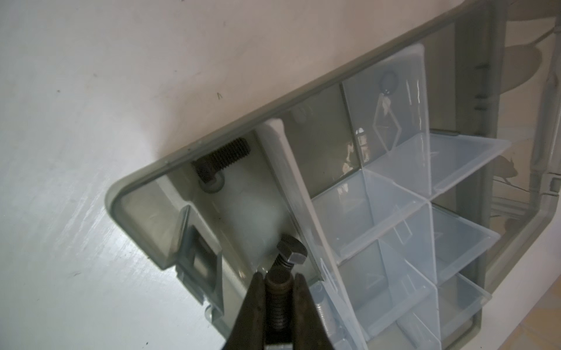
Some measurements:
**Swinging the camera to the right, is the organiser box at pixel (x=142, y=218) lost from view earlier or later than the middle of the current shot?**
earlier

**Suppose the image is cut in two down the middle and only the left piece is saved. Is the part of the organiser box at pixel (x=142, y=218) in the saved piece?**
yes

